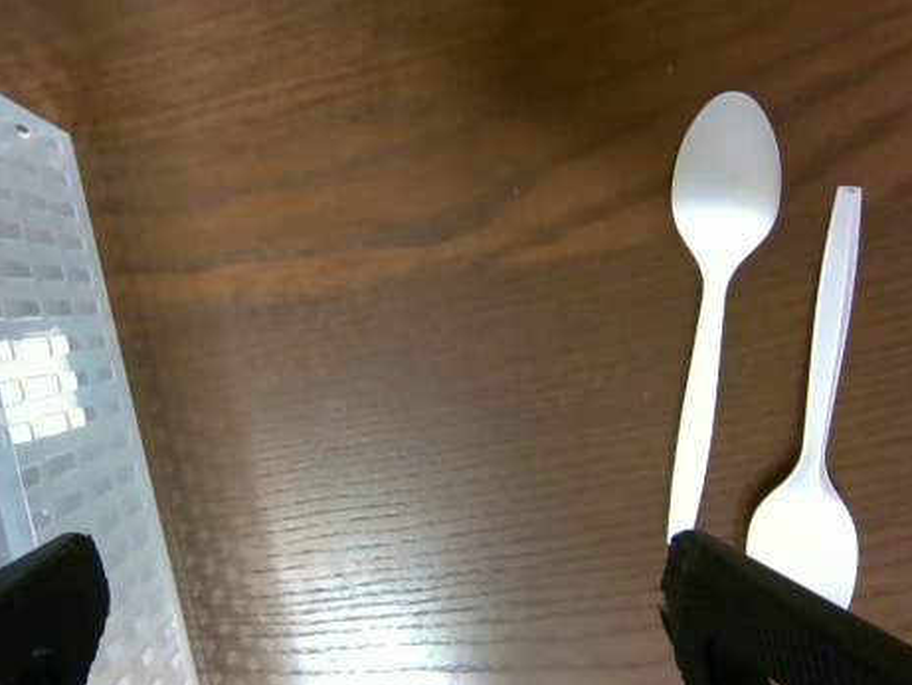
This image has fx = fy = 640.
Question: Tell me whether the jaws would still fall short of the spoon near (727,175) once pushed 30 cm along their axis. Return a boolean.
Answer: False

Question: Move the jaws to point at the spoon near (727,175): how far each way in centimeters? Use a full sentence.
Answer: Before approaching the spoon near (727,175), the arm must first move 12.7 cm to the right and 3.3 cm up.

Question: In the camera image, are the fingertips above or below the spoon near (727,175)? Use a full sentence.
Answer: In the camera image, the fingertips are below the spoon near (727,175).

